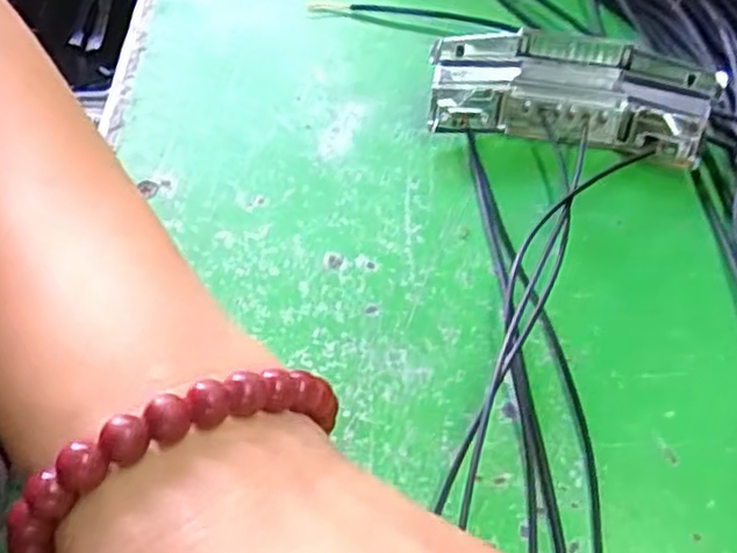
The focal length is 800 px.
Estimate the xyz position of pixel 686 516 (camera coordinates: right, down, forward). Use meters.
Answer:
(0.084, 0.063, 0.210)

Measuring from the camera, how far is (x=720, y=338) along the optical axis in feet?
0.793

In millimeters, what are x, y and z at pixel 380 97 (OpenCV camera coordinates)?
(5, -71, 315)

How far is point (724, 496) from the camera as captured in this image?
0.213m

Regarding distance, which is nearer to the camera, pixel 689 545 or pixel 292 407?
pixel 292 407

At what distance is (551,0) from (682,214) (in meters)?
0.132

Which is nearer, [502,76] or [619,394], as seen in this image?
[619,394]

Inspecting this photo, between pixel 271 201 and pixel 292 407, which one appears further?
pixel 271 201

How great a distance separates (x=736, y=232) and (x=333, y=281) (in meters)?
0.135

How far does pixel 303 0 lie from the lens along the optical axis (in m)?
0.357

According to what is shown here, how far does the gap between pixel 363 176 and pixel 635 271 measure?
100mm

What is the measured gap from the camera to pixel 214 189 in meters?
0.286

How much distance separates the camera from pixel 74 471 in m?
0.129

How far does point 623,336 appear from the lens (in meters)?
0.245

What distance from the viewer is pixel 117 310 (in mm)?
159

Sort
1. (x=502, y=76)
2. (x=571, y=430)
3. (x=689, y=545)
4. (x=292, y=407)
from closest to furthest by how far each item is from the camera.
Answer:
(x=292, y=407), (x=689, y=545), (x=571, y=430), (x=502, y=76)

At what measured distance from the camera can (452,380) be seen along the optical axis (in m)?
0.236

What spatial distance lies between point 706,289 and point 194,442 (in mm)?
181

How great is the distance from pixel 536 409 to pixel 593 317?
39 mm

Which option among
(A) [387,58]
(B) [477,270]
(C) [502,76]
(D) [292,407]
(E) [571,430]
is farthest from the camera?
(A) [387,58]

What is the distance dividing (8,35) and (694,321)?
0.217m

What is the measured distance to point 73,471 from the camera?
0.424ft

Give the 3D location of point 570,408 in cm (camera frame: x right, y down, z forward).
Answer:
(5.9, 3.8, 23.2)
